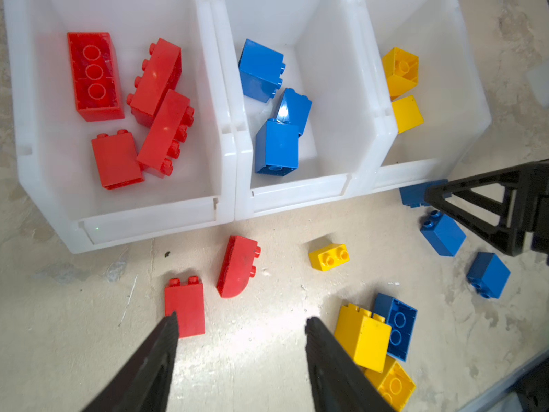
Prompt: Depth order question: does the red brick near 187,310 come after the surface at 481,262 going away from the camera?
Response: nope

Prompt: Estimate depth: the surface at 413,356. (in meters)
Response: 0.274 meters

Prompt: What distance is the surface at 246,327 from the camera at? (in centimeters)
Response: 21.4 centimeters

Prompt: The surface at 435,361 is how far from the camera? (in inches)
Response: 11.1 inches

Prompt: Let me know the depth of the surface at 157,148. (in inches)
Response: 6.7 inches

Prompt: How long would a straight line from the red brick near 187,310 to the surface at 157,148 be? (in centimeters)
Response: 12.4 centimeters

